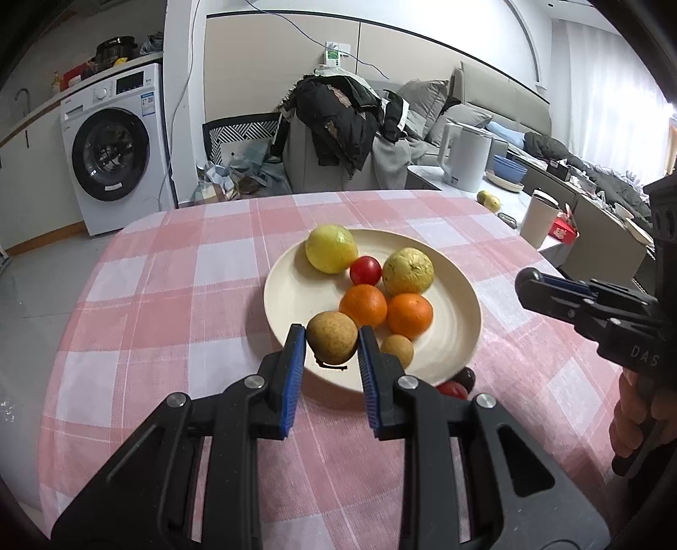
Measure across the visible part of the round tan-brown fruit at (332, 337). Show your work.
Actual size ≈ 2.5 cm
Edge pixels: (332, 311), (332, 365)
Apparent size = 365 - 311 = 54 px
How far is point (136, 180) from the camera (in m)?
0.889
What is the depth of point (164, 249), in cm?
27.7
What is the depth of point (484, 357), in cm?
19.4
